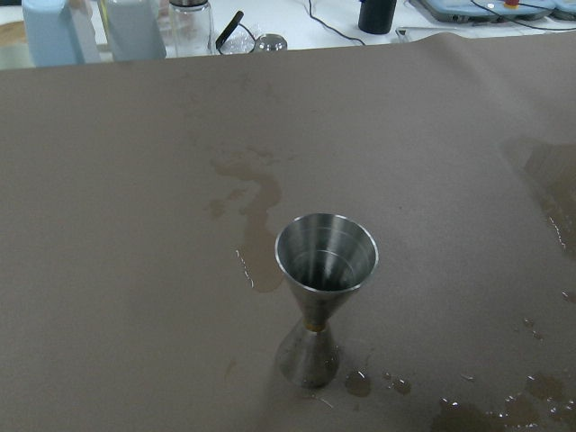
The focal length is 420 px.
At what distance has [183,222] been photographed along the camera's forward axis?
356 millimetres

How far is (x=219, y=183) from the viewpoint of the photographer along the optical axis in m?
0.392

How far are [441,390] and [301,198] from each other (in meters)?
0.192

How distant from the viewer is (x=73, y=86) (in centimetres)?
49.3

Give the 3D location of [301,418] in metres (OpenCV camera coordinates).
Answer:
(0.008, 0.121, 0.253)

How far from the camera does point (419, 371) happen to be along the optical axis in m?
0.276

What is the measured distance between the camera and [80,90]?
48.9 cm

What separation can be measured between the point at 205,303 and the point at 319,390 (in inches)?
3.95

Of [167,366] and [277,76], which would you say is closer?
[167,366]

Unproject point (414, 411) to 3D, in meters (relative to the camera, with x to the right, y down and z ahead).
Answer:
(0.078, 0.120, 0.259)

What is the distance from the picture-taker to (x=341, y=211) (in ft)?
1.227

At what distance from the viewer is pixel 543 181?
1.361ft

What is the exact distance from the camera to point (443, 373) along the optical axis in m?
0.276

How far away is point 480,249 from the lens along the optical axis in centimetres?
35.0

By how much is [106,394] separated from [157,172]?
20.8 centimetres

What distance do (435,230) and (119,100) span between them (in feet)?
1.215

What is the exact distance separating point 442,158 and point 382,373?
0.806 feet

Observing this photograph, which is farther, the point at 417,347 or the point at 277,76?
the point at 277,76

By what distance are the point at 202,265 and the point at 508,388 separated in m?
0.230

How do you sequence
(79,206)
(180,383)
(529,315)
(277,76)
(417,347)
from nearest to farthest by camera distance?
1. (180,383)
2. (417,347)
3. (529,315)
4. (79,206)
5. (277,76)

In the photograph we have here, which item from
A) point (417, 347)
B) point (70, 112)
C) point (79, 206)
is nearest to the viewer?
point (417, 347)

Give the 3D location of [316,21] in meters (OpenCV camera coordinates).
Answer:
(0.061, -0.431, 0.913)

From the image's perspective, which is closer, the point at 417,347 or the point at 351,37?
the point at 417,347
